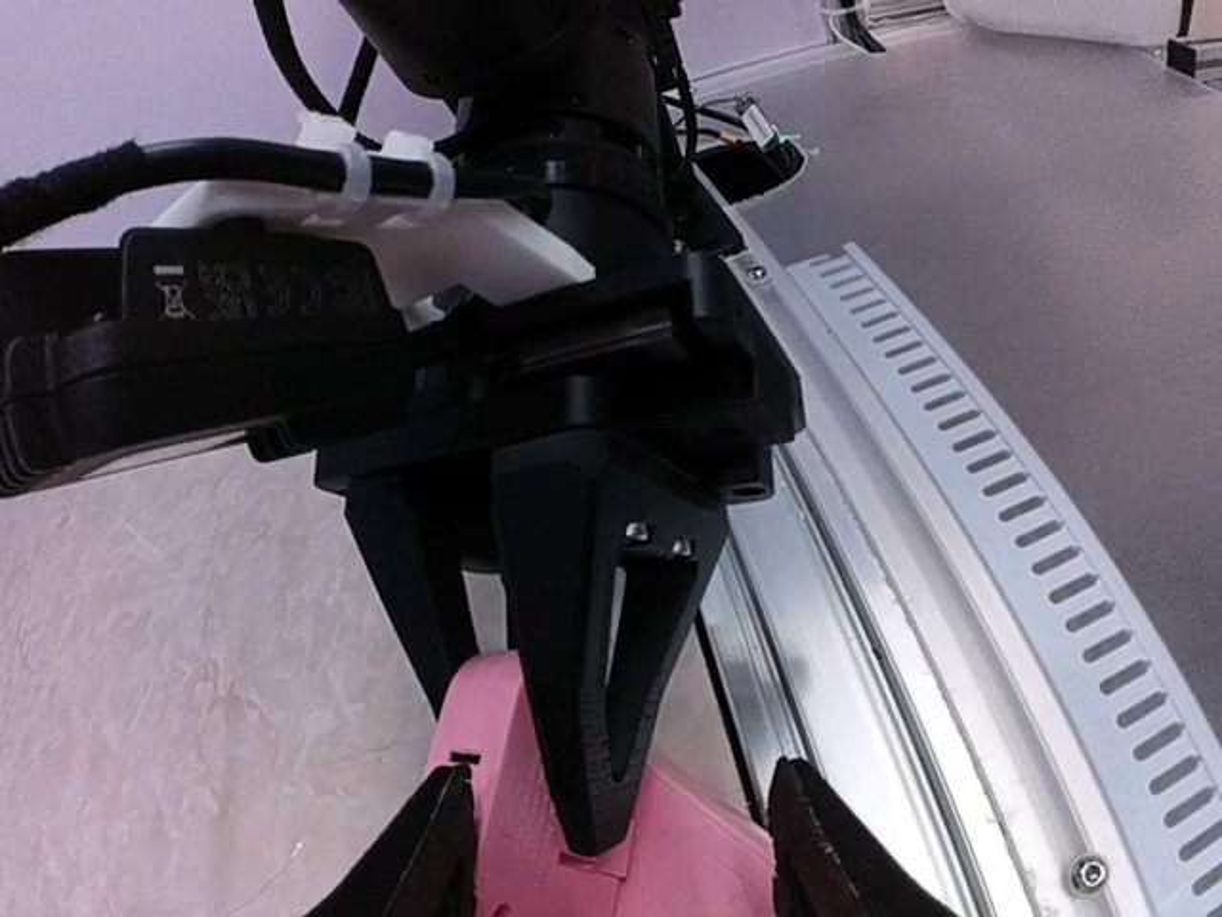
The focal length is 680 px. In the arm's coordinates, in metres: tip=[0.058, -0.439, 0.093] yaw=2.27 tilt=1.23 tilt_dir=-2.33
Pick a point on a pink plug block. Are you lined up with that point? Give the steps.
Pink plug block: at (694, 858)
Where the gripper would land if lowered straight down: (690, 844)
Offset right in the image ~ 0.000 m
Offset up in the image ~ -0.004 m
Image right, in the arm's axes = (cos(yaw), sin(yaw)) = (cos(2.27), sin(2.27)) = (-0.644, 0.765)
Image up, in the arm's axes = (-sin(yaw), cos(yaw)) = (-0.765, -0.644)
Move = offset right * image right + offset up * image up = 0.000 * (-0.644, 0.765) + (-0.004) * (-0.765, -0.644) = (0.003, 0.003) m
Goal = tip + move = (0.058, -0.439) + (0.003, 0.003) = (0.061, -0.436) m
Length of the move = sqrt(0.003**2 + 0.003**2) = 0.004 m
Lined up (within 0.02 m)? 0.004 < 0.02, so yes
